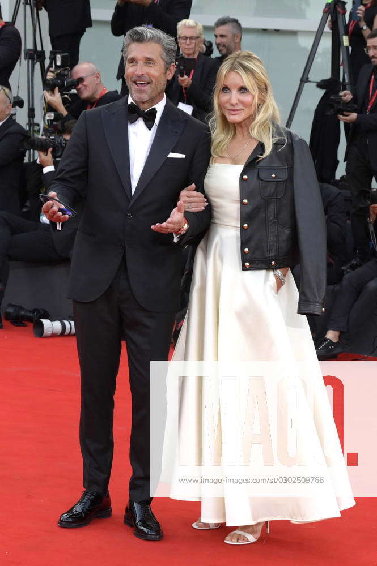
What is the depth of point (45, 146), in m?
11.92
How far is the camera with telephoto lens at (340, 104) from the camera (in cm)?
1174.0
